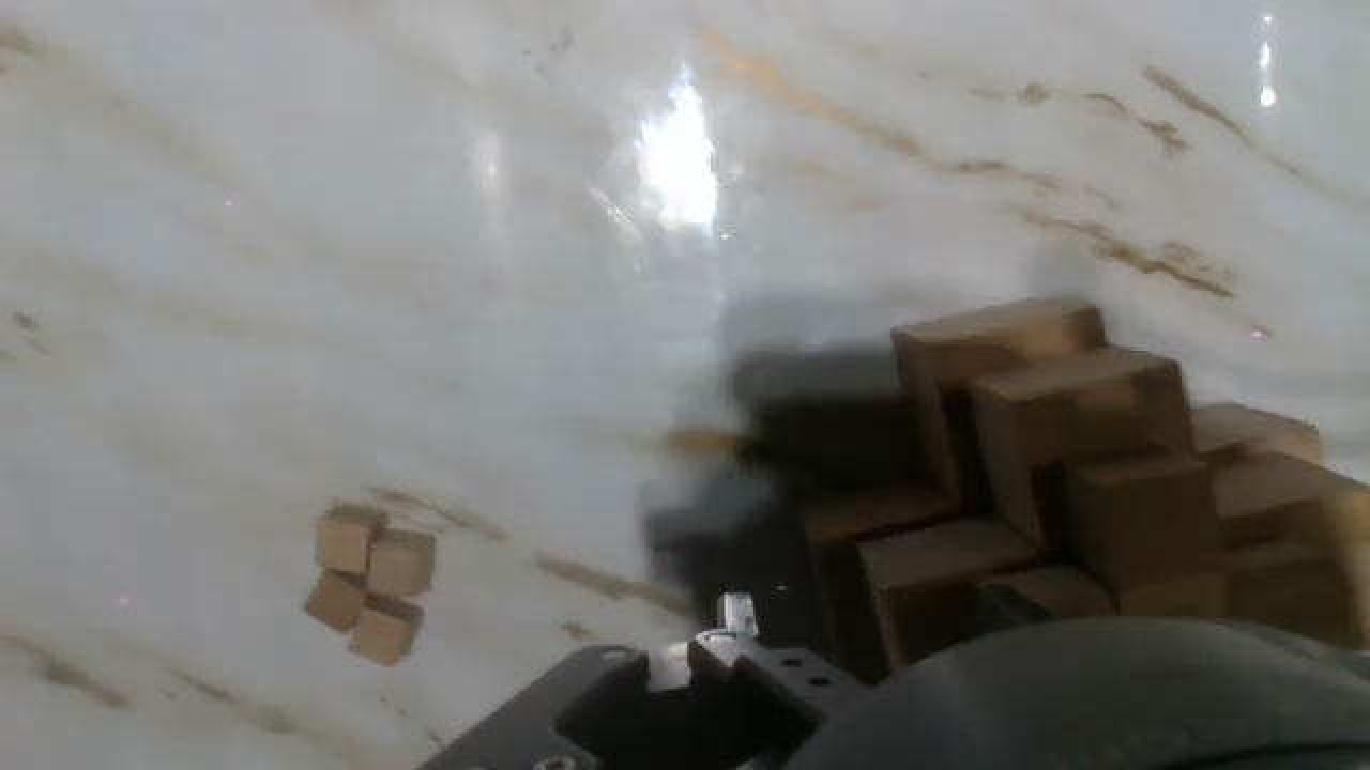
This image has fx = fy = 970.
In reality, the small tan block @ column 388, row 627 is two centimetres wide.
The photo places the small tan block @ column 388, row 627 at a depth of thirty-nine centimetres.
